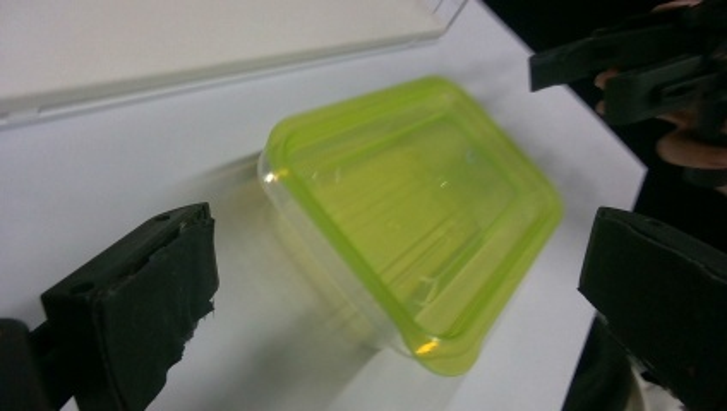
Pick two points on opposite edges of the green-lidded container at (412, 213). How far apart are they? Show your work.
True size ~ 11.6 cm
Edges: (324, 107), (506, 300)
Size in pixels = sqrt((506 - 324)**2 + (300 - 107)**2) = 265 px
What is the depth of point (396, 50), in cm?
32.1
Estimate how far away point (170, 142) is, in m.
0.174
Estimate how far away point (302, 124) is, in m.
0.154
